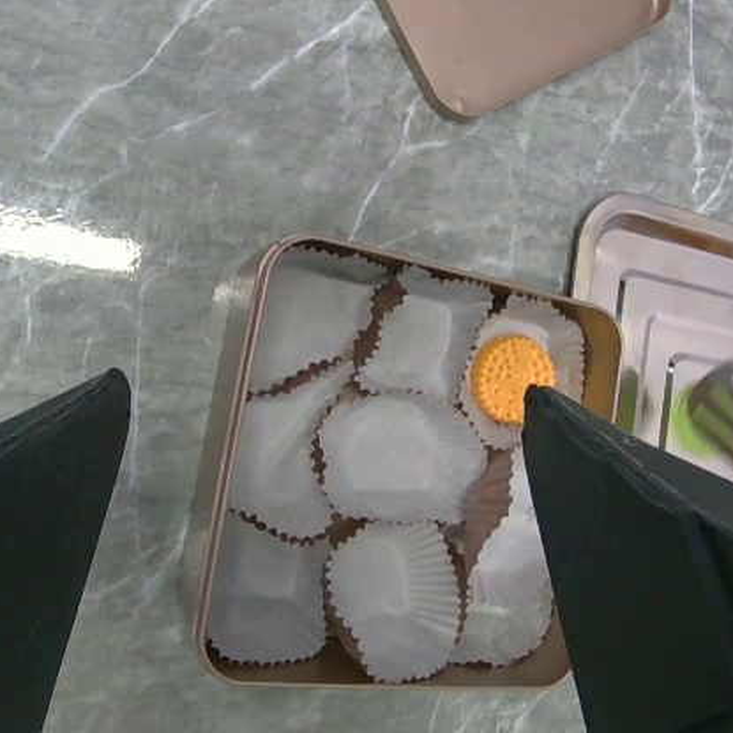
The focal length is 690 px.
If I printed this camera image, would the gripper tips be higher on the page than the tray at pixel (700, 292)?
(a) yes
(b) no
b
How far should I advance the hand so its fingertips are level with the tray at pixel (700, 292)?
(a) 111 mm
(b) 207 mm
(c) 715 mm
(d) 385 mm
b
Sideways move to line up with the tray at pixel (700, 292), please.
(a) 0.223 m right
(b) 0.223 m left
a
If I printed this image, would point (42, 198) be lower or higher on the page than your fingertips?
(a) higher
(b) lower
a
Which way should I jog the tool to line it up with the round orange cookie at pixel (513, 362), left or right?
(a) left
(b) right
b
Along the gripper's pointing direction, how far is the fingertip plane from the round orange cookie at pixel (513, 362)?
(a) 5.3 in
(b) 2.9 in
a
